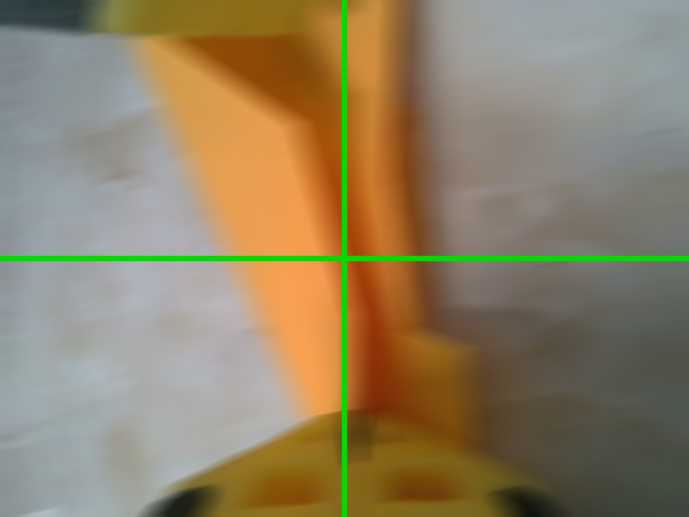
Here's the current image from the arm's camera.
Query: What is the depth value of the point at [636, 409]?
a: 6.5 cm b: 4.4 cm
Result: a
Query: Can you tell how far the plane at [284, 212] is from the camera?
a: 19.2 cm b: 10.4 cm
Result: b
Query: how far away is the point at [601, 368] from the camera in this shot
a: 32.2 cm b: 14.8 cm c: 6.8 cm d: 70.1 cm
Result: c
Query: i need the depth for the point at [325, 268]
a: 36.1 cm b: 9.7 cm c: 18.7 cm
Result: b
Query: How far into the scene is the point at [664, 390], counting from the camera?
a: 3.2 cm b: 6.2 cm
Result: b
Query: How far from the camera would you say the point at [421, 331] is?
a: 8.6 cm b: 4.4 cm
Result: a
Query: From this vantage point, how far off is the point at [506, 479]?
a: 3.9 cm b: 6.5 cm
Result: b
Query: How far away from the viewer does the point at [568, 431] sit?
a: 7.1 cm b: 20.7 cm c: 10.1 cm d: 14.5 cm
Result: a
